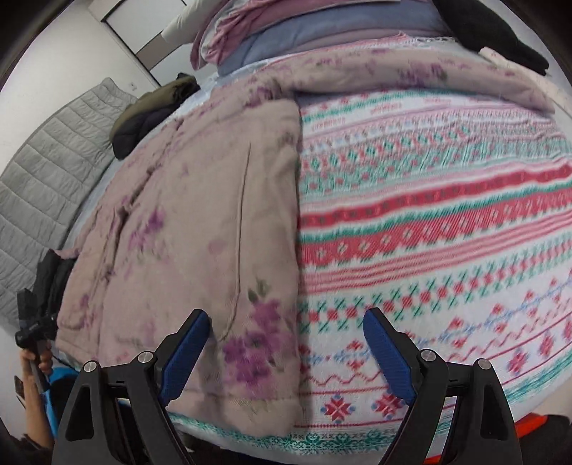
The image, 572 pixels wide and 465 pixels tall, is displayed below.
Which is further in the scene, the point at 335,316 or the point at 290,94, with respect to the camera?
the point at 290,94

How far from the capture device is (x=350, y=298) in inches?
4.81

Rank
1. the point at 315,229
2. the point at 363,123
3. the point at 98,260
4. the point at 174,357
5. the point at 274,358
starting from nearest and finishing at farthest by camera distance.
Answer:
the point at 174,357 → the point at 274,358 → the point at 315,229 → the point at 363,123 → the point at 98,260

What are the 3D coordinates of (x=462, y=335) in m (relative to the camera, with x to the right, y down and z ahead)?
(0.096, 0.048, 0.082)

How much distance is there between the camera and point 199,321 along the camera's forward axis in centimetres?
10.2

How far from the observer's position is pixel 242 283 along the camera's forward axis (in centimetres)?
12.2

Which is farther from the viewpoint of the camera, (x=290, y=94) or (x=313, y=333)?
(x=290, y=94)

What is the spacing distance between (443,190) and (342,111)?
0.161 metres

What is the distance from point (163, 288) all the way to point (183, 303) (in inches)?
1.26

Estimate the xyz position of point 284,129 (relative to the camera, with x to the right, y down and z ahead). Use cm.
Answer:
(-0.1, -11.5, 19.3)

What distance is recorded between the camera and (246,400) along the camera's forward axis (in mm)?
90

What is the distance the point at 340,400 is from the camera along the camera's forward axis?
0.095 m

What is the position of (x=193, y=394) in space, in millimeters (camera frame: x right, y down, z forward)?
(-55, 87, 101)

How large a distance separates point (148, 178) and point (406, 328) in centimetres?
42.8

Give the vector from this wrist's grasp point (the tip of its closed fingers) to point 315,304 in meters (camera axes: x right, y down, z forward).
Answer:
(0.017, -0.002, 0.000)

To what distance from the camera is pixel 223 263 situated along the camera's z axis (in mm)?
134

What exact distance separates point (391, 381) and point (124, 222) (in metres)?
0.371

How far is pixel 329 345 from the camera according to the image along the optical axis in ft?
0.379

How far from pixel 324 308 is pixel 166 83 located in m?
2.453

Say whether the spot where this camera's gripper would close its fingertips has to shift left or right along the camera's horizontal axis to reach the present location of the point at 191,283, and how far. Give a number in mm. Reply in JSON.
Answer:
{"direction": "left", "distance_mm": 66}

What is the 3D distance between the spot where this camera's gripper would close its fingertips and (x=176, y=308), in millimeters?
78

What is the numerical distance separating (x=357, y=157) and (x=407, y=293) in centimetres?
12.2

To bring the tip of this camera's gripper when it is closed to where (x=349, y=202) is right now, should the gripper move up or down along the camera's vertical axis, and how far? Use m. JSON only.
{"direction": "up", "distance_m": 0.069}

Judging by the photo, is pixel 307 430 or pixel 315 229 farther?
pixel 315 229

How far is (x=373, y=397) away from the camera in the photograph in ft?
0.289

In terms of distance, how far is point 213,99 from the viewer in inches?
17.26

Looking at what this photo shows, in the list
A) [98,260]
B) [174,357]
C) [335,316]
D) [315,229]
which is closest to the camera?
[174,357]
